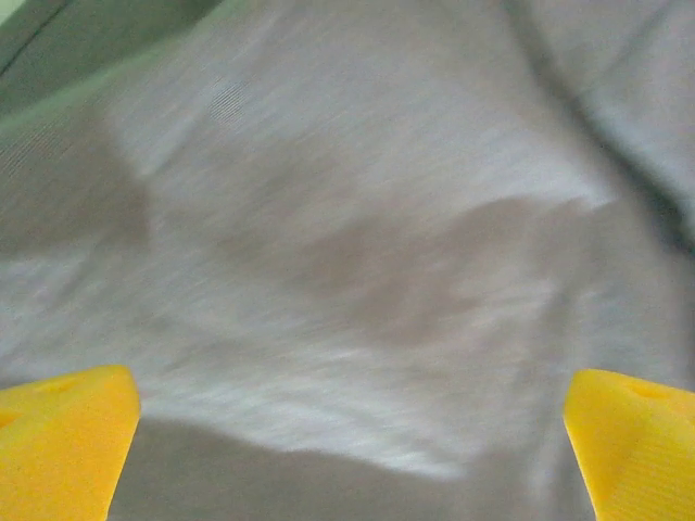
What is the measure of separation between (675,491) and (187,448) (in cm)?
12.6

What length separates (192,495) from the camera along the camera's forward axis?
5.36 inches

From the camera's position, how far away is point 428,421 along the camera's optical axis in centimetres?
17.7

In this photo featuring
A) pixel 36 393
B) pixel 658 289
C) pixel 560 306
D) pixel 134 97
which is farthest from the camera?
pixel 658 289

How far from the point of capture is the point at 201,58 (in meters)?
0.137

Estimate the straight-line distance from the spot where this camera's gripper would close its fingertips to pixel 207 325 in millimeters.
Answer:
63

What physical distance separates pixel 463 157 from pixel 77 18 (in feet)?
0.479

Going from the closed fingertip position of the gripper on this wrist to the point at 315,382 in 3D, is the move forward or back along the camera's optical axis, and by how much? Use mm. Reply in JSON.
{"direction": "forward", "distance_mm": 60}

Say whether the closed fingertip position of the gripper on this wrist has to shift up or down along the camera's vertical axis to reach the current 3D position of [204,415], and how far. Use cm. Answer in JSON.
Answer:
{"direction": "down", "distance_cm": 2.1}

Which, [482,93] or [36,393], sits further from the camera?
[482,93]

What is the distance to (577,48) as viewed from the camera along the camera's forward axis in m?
0.219

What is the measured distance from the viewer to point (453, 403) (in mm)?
183

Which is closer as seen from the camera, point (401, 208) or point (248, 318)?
point (248, 318)

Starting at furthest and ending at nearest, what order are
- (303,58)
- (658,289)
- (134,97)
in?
1. (658,289)
2. (303,58)
3. (134,97)

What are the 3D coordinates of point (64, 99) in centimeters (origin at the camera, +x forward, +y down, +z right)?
(12.0, -4.6, -8.0)

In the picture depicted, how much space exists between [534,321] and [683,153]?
164mm

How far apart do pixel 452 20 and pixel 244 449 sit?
0.190 meters

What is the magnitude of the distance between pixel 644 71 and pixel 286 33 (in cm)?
21.9

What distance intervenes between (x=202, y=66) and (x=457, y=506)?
0.661 ft

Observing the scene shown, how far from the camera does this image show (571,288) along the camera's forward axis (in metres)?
0.218

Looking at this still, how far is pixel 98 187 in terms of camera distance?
12.4 centimetres

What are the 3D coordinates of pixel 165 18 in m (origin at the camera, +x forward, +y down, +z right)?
(0.132, -0.075, -0.057)

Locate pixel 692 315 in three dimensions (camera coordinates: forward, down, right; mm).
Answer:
(270, 36, 222)

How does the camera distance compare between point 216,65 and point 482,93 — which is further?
point 482,93

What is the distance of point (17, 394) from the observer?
3.02 inches

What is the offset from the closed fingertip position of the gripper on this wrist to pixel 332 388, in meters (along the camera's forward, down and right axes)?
(0.063, 0.018, -0.006)

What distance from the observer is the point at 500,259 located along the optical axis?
195 millimetres
